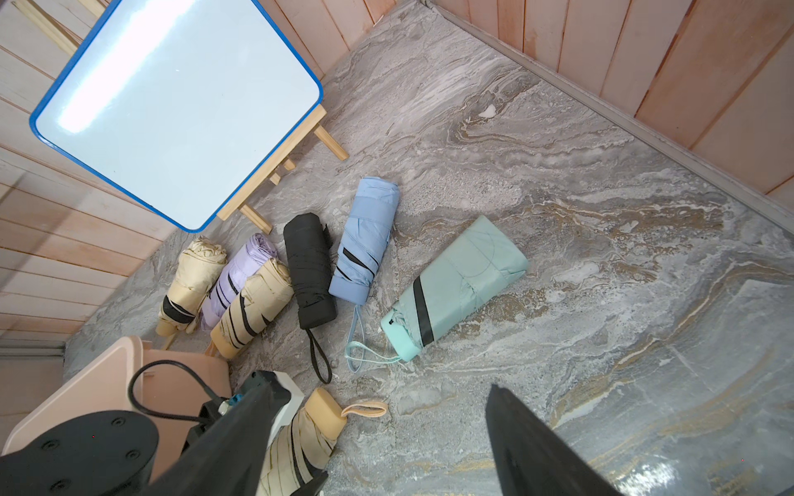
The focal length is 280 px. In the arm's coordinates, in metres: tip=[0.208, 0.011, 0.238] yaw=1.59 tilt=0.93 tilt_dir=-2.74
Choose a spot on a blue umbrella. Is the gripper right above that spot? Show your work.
Blue umbrella: at (368, 228)
Going straight down, the gripper lands at: (482, 375)
Offset right in the picture ~ -0.116 m
Offset up in the picture ~ 0.161 m
Picture right, in the arm's axes = (cos(yaw), sin(yaw)) = (cos(1.59), sin(1.59)) = (-0.019, 1.000)
Picture up, in the arm's axes = (-sin(yaw), cos(yaw)) = (-1.000, -0.019)
Move = offset right * picture right + offset up * picture up = -0.116 * (-0.019, 1.000) + 0.161 * (-1.000, -0.019) = (-0.159, -0.119) m
New position = tip + move = (0.208, 0.011) + (-0.159, -0.119) = (0.049, -0.108) m
Distance to move = sqrt((-0.159)**2 + (-0.119)**2) = 0.199 m
Lined up (within 0.02 m)? 0.199 >= 0.02, so no
